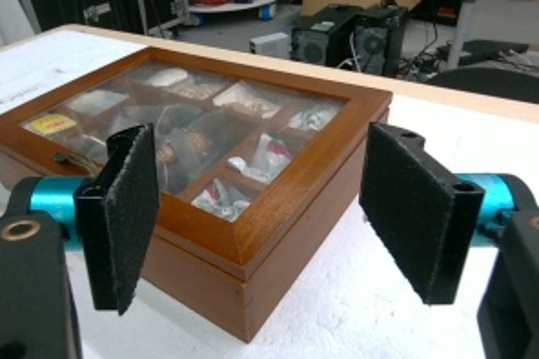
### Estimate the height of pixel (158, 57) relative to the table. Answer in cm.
roughly 6 centimetres

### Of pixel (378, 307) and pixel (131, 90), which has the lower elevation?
pixel (378, 307)

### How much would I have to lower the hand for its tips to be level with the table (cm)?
roughly 13 centimetres

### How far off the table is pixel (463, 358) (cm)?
roughly 0 centimetres

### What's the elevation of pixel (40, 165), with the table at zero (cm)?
roughly 6 centimetres

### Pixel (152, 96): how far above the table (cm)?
roughly 5 centimetres

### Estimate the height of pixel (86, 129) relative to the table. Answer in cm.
roughly 5 centimetres

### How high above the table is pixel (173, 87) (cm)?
roughly 5 centimetres

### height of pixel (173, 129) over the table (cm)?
roughly 5 centimetres

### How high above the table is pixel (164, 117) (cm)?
roughly 5 centimetres

